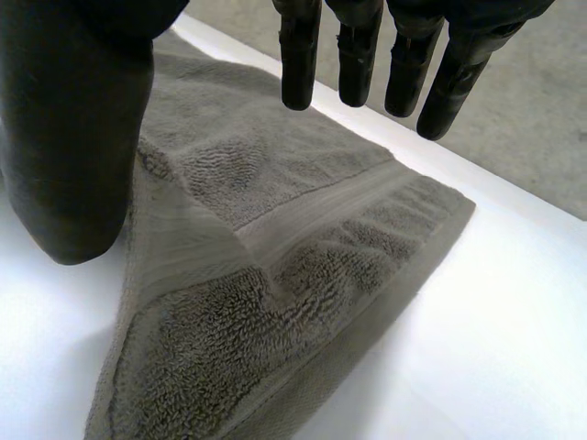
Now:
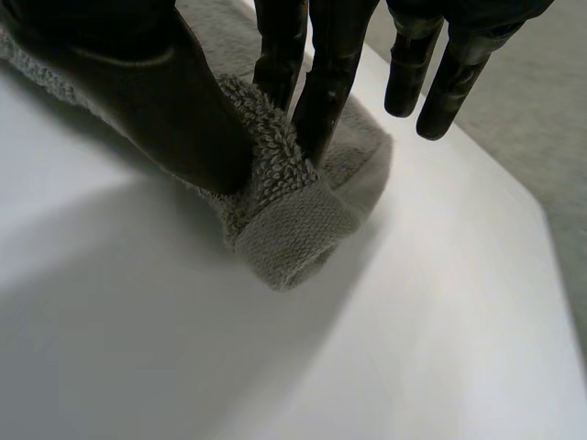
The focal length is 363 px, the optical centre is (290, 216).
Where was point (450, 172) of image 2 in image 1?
out of view
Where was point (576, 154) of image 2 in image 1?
out of view
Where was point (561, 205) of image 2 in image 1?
out of view
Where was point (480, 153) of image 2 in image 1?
out of view
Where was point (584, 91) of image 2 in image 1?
out of view
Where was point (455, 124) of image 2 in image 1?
[574, 215]
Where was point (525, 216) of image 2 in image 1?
out of view
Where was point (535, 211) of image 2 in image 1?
out of view
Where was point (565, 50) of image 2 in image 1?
out of view
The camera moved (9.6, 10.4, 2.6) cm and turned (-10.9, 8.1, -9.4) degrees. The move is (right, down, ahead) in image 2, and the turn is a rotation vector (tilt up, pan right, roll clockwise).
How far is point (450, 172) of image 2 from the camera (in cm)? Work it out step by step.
In image 1: out of view, so can't triangulate
Estimated depth: about 42.5 cm
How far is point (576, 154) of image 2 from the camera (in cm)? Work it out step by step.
In image 1: out of view, so can't triangulate
Estimated depth: about 52.3 cm
